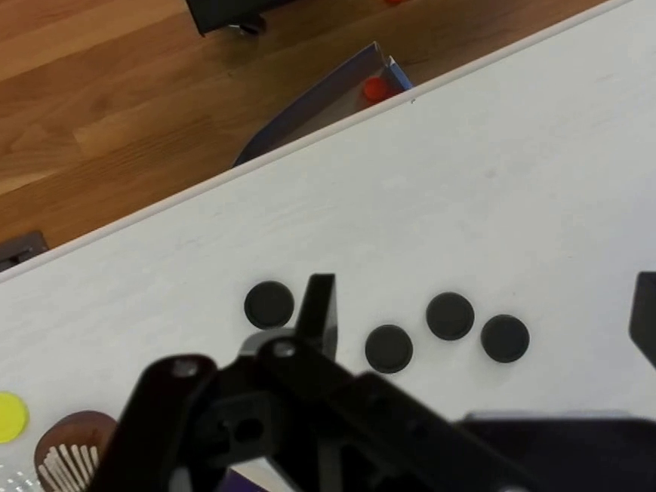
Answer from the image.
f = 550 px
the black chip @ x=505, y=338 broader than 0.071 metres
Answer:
no
